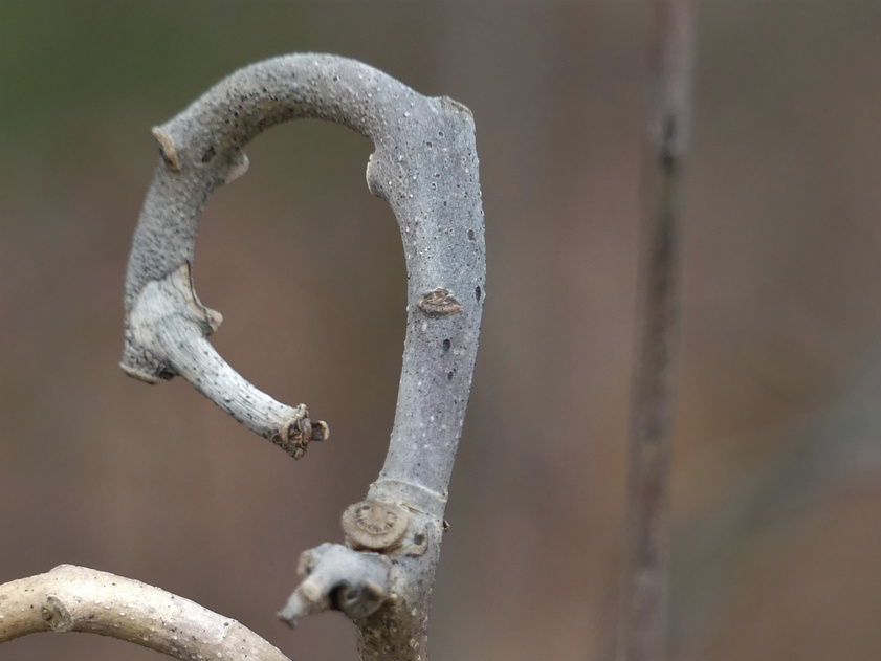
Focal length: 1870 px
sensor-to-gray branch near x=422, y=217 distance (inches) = 8.8
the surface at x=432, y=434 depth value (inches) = 8.6
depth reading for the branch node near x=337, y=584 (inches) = 7.8
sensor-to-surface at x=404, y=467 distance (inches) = 8.5
